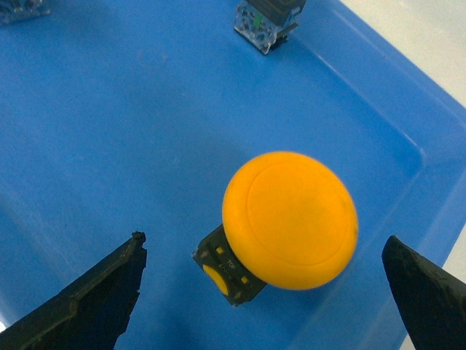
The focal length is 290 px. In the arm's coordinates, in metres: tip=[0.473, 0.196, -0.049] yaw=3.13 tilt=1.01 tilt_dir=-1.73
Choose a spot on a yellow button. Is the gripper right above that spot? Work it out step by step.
Yellow button: pixel (290, 219)
Spot straight below the gripper: (261, 248)
Offset right in the picture ≈ -0.001 m
Offset up in the picture ≈ 0.000 m
Picture right, in the arm's axes = (cos(yaw), sin(yaw)) = (cos(3.13), sin(3.13)) = (-1.000, 0.012)
Picture up, in the arm's axes = (-sin(yaw), cos(yaw)) = (-0.012, -1.000)
Move = offset right · picture right + offset up · picture up = -0.001 · (-1.000, 0.012) + 0.000 · (-0.012, -1.000) = (0.001, 0.000) m
New position = tip + move = (0.473, 0.196) + (0.001, 0.000) = (0.474, 0.196) m
Length of the move = √(0.001² + 0.000²) = 0.001 m
Lined up (within 0.02 m)? 0.001 < 0.02, so yes
